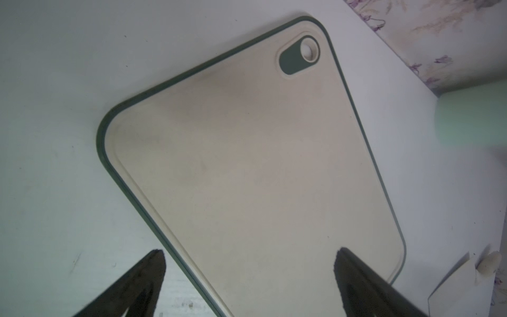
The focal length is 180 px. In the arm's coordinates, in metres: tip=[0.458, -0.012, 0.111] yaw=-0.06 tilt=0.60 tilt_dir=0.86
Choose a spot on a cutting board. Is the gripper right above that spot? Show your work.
Cutting board: pixel (235, 153)
Going straight down, the gripper lands at: (215, 207)
Error right in the image ~ 0.022 m
Error up in the image ~ 0.052 m
Image right, in the arm's axes = (cos(yaw), sin(yaw)) = (cos(-0.06), sin(-0.06)) = (0.998, -0.060)
Image up, in the arm's axes = (-sin(yaw), cos(yaw)) = (0.060, 0.998)
Move = error right * image right + error up * image up = 0.022 * (0.998, -0.060) + 0.052 * (0.060, 0.998) = (0.025, 0.051) m
New position = tip + move = (0.458, -0.012) + (0.025, 0.051) = (0.483, 0.039) m
Distance to move = sqrt(0.025**2 + 0.051**2) = 0.057 m
Lined up (within 0.02 m)? 0.057 >= 0.02, so no
